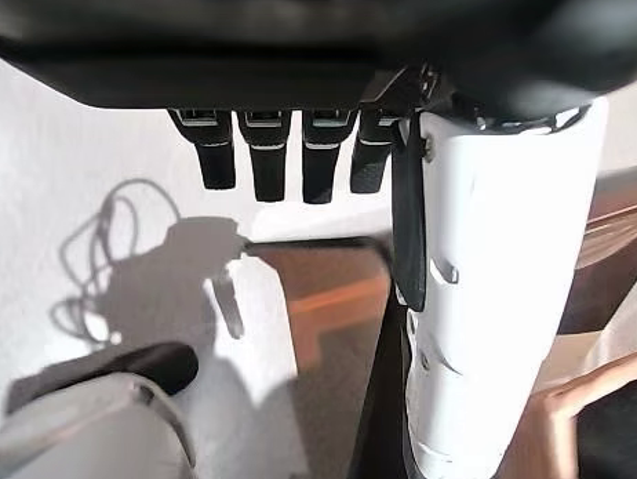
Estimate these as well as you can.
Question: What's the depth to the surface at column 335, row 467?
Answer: 597 mm

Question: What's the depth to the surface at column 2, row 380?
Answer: 479 mm

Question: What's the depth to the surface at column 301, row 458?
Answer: 585 mm

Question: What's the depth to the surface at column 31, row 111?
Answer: 527 mm

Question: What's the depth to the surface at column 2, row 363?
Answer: 481 mm

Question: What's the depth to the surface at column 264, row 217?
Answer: 609 mm

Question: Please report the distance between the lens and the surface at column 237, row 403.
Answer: 565 mm

